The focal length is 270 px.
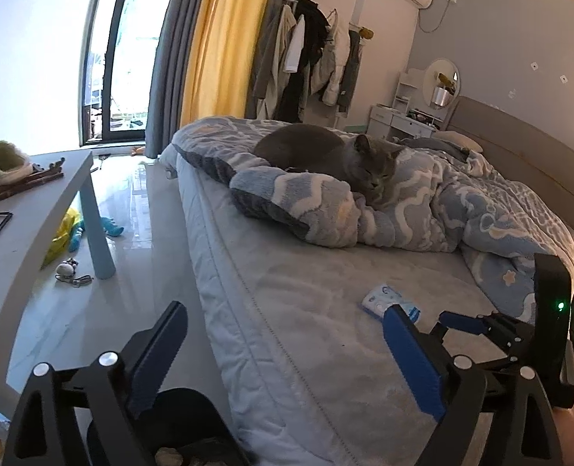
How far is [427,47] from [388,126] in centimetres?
103.5

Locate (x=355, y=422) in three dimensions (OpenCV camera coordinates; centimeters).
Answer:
(6.4, 17.7, 19.5)

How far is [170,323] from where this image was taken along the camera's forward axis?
93 mm

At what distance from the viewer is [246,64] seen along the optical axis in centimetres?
163.3

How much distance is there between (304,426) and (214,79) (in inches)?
76.05

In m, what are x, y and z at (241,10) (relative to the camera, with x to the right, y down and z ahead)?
(-0.314, -1.586, 1.373)

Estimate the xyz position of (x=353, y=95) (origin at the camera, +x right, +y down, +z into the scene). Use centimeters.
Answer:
(57.4, -119.0, 202.0)

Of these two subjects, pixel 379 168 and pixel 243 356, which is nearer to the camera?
pixel 243 356

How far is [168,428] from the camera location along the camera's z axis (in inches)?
13.86

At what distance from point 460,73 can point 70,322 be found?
10.006ft

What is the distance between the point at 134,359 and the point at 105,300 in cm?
86.3

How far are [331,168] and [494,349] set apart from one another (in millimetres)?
440

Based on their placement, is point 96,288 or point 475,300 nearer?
point 475,300

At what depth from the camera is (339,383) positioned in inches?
9.02

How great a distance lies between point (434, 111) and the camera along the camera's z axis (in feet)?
6.602

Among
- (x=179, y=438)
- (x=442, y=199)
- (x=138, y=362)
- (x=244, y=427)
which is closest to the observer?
(x=138, y=362)

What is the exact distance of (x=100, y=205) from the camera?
1.136m

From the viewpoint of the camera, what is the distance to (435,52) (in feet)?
6.035

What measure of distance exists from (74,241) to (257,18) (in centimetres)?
181.6

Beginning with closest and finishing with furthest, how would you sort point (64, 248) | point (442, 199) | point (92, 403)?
point (92, 403) < point (442, 199) < point (64, 248)

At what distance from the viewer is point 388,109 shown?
223.5cm

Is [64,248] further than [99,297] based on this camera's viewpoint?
Yes

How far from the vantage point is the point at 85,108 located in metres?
1.504
